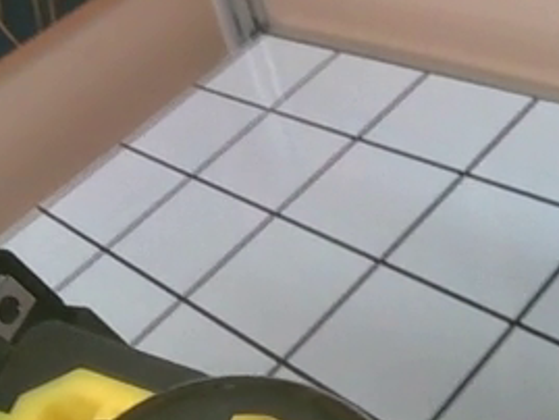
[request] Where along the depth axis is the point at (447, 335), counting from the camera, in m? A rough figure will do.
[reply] 0.52 m.
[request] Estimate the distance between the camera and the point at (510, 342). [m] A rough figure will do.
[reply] 0.50 m.
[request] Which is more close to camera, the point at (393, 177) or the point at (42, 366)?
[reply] The point at (42, 366).
